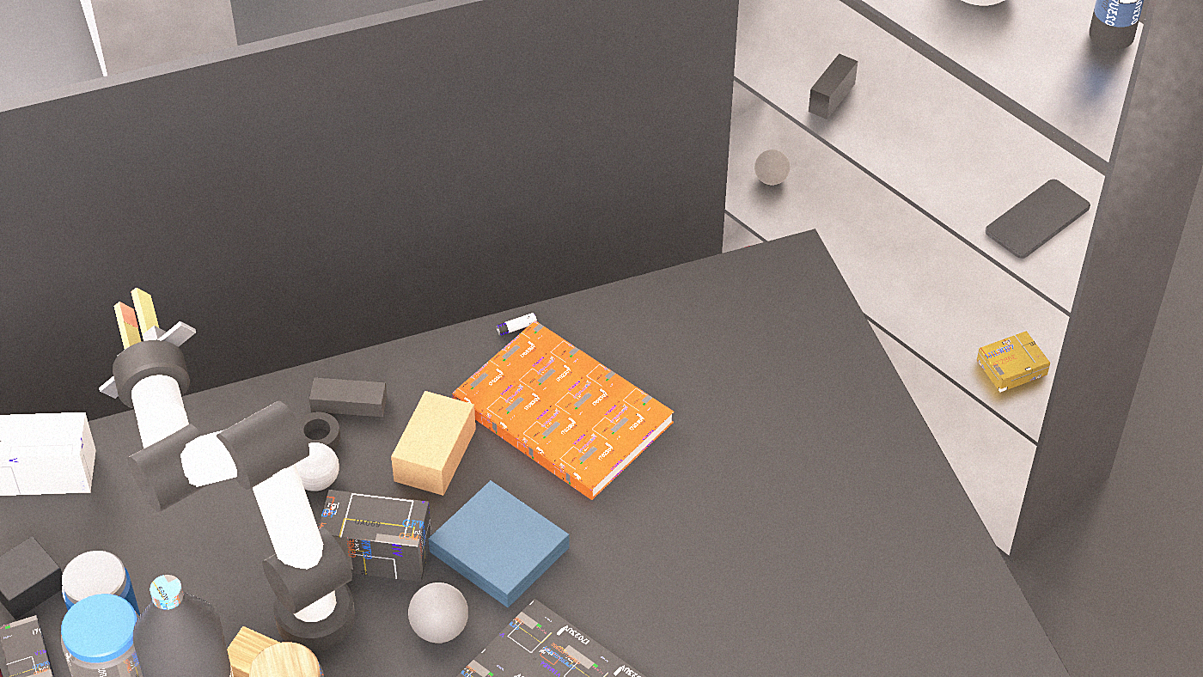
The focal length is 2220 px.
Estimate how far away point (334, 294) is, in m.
3.141
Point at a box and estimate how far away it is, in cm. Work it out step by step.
Pixel: (498, 543)
Endpoints: (456, 512), (542, 573)
Size in pixels = √((542 - 456)² + (573 - 512)²) = 105 px
Actual size ≈ 12.7 cm
Depth = focal length · actual size / size in pixels = 2220 · 12.7 / 105 = 268.5 cm
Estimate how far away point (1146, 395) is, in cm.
367.6
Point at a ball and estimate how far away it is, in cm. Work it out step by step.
Pixel: (438, 612)
Endpoints: (438, 582), (438, 642)
Size in pixels = 642 - 582 = 60 px
Actual size ≈ 6.5 cm
Depth = focal length · actual size / size in pixels = 2220 · 6.5 / 60 = 240.5 cm
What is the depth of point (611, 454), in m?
2.630
